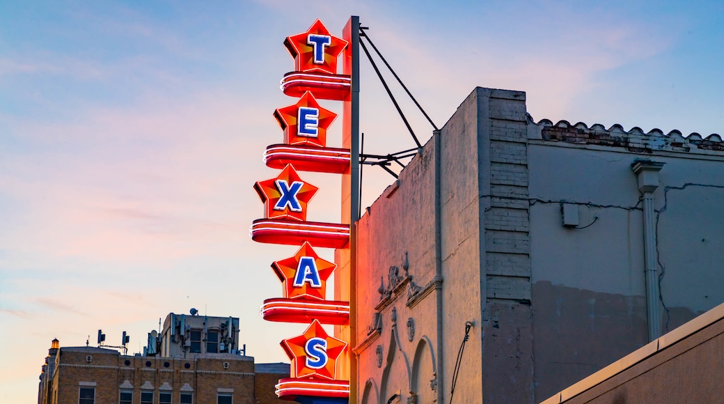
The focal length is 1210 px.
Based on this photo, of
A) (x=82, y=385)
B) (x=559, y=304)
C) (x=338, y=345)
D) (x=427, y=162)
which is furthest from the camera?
(x=82, y=385)

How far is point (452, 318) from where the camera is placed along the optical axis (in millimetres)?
22734

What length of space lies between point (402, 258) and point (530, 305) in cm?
564

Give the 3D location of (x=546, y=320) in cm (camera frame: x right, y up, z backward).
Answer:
(326, -209, -2139)

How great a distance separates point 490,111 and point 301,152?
34.8ft

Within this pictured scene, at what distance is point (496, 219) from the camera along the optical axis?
21797 mm

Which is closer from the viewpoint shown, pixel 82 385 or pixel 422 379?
pixel 422 379

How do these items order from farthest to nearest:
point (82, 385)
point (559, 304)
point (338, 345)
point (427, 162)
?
point (82, 385) > point (338, 345) > point (427, 162) > point (559, 304)

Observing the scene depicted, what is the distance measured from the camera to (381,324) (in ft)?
91.5

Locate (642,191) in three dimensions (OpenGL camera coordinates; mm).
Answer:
(5260, 189, -22766)

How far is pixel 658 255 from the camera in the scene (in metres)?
22.4

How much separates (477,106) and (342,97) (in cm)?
1191

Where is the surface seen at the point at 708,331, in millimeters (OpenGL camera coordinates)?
(3454, -1288, -12094)

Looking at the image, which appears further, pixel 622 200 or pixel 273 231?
pixel 273 231

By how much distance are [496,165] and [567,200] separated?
1.49m

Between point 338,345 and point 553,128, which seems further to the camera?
point 338,345

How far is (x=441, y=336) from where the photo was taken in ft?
76.5

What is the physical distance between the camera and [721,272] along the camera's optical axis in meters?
22.6

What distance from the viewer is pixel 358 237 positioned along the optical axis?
1222 inches

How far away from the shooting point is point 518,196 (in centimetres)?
2205

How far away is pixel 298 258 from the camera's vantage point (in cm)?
3119

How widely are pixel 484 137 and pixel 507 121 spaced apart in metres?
0.55

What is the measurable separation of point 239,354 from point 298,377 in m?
43.9
